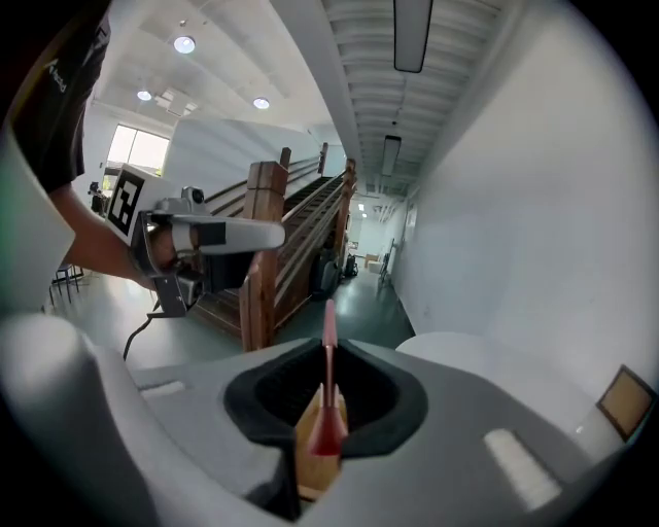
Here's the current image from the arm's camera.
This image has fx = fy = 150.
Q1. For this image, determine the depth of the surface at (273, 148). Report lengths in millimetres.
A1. It's 2596 mm away.

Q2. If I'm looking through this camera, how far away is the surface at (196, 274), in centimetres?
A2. 15.0 cm from the camera.

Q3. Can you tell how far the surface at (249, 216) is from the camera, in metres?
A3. Its depth is about 0.769 m.

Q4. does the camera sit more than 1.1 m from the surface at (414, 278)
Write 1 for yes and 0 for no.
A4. 1

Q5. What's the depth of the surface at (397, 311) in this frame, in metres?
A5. Around 2.308 m.

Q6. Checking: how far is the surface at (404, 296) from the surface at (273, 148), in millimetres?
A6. About 3693 mm apart.

